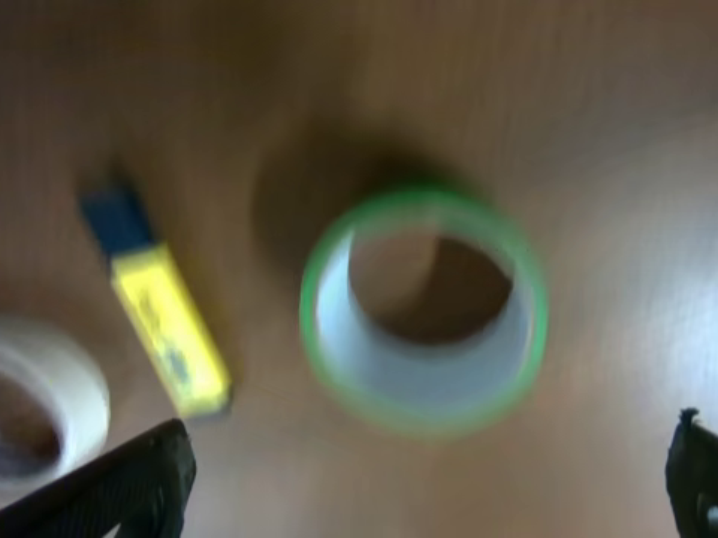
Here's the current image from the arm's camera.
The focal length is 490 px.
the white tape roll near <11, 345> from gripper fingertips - 259 mm.
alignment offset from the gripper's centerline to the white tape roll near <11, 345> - Left by 213 mm; down by 66 mm.
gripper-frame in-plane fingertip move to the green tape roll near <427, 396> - Left by 2 mm; down by 58 mm.
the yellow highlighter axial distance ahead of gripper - 120 mm.
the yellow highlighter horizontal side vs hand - Left.
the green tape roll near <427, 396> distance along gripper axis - 85 mm.
